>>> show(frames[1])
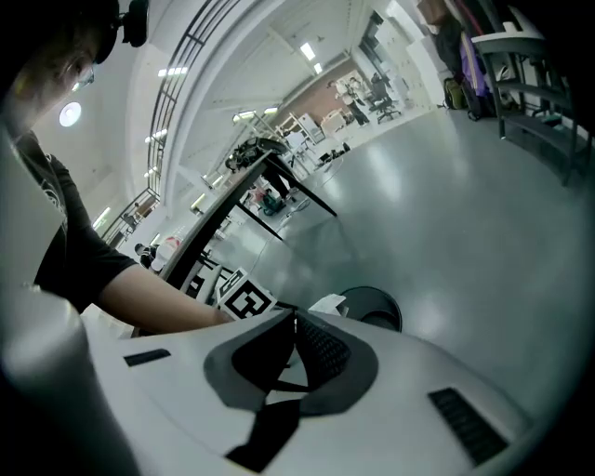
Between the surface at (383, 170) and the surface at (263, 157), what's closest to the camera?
The surface at (263, 157) is nearer the lens.

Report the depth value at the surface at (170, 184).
Approximately 3105 millimetres.

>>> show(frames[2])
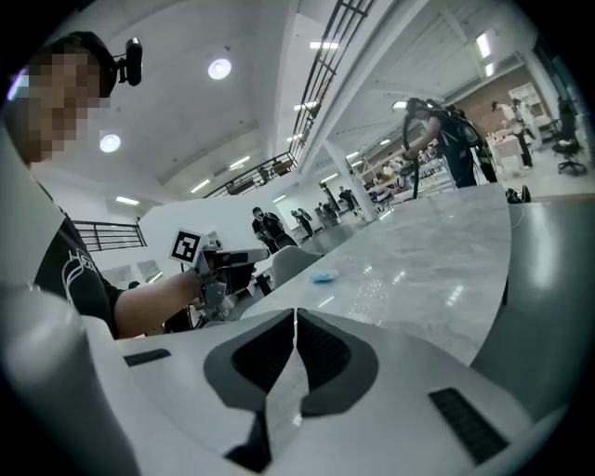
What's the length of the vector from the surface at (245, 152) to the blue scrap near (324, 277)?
It comes to 8137 millimetres.

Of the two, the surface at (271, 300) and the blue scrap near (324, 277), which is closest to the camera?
Closer: the blue scrap near (324, 277)

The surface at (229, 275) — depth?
The camera is 269 millimetres from the surface at (229, 275).

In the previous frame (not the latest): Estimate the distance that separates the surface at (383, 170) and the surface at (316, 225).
Roughly 833 millimetres in a straight line.

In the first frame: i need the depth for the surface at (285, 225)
Around 1769 millimetres.

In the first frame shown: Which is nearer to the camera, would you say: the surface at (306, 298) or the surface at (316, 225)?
the surface at (306, 298)

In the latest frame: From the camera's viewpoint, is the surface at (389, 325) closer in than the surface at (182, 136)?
yes

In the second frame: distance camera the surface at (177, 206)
Around 3123 millimetres.

